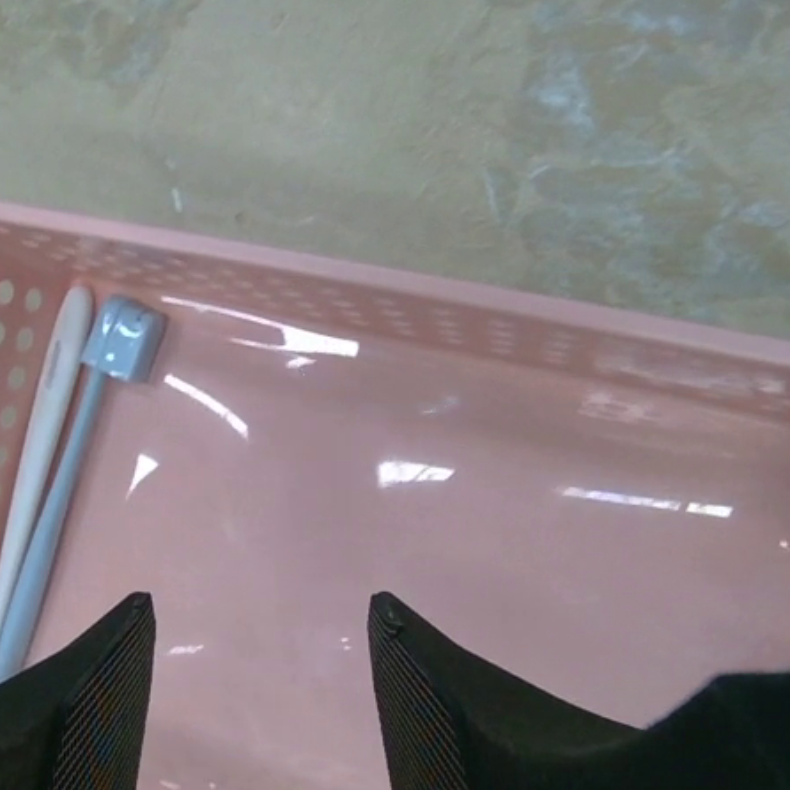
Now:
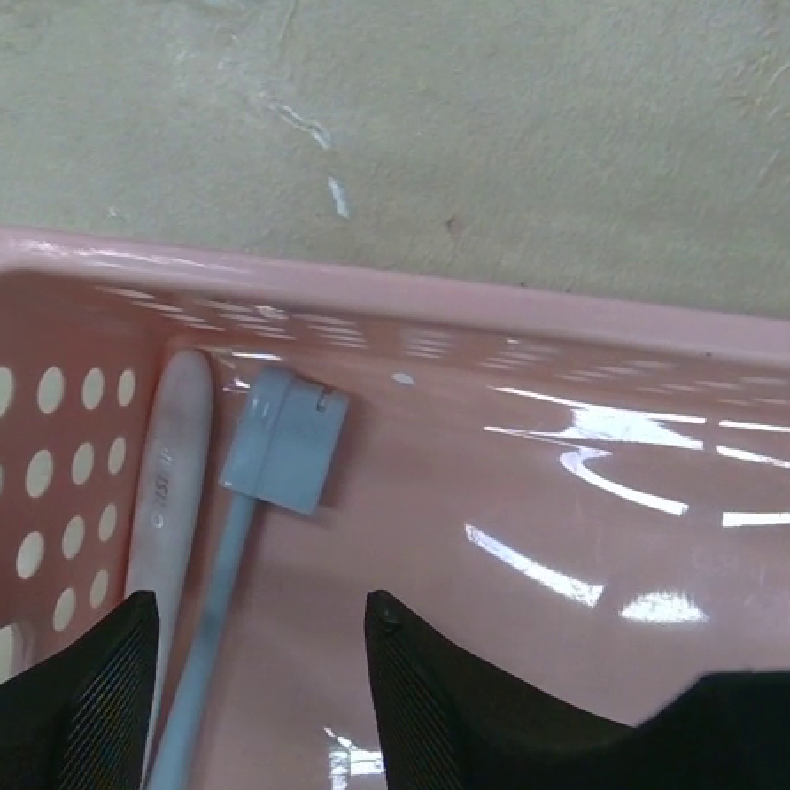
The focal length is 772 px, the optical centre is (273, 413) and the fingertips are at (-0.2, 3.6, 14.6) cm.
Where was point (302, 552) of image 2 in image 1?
[133, 411]
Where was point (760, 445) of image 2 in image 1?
[399, 358]
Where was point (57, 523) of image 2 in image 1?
out of view
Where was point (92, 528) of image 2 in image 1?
[3, 376]
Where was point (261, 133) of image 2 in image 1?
[137, 160]
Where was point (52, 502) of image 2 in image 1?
out of view
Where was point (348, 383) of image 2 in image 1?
[165, 309]
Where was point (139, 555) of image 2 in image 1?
[38, 403]
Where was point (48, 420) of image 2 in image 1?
out of view
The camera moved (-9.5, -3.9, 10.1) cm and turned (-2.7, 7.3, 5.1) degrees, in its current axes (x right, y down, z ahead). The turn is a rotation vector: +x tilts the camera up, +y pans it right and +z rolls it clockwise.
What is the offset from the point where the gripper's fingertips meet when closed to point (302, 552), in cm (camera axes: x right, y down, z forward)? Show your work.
In image 1: (133, 411)
Lens distortion: small
With the camera's turn undone = (133, 411) rotated by (2.7, -7.3, -5.1) degrees = (27, 391)
Shift in x = 27 − 302 = -275 px
Pixels from centre = 27 − 273 = -246 px
Depth = (focal length × move right − pixels from centre × move ahead) / shift = (772 × (-9.5) − (-246) × 10.1) / (-275) = (-7334 − (-2484.6)) / (-275) = -4849.4 / (-275) = 17.6 cm
Right of the camera = (x − centre x) × depth / focal length = (302 − 273) × 17.6 / 772 = 0.7 cm
Down from the camera = (y − centre y) × depth / focal length = (552 − 413) × 17.6 / 772 = 3.2 cm
Offset = (right, down, depth) − fingertips = (0.7, 3.2, 17.6) − (-0.2, 3.6, 14.6) = (0.9, -0.4, 3.0) cm
If I closed now, would that point be between the fingertips? no
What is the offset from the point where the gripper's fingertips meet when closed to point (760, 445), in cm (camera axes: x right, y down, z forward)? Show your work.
In image 1: (399, 358)
Lens distortion: small
With the camera's turn undone = (399, 358) rotated by (2.7, -7.3, -5.1) degrees = (293, 316)
Shift in x = 293 − 760 = -467 px
Pixels from centre = 293 − 273 = 20 px
Depth = (focal length × move right − pixels from centre × move ahead) / shift = (772 × (-9.5) − 20 × 10.1) / (-467) = (-7334 − 202) / (-467) = -7536 / (-467) = 16.1 cm
Right of the camera = (x − centre x) × depth / focal length = (760 − 273) × 16.1 / 772 = 10.2 cm
Down from the camera = (y − centre y) × depth / focal length = (445 − 413) × 16.1 / 772 = 0.7 cm
Offset = (right, down, depth) − fingertips = (10.2, 0.7, 16.1) − (-0.2, 3.6, 14.6) = (10.4, -2.9, 1.5) cm
If I closed now, would that point be between the fingertips? no
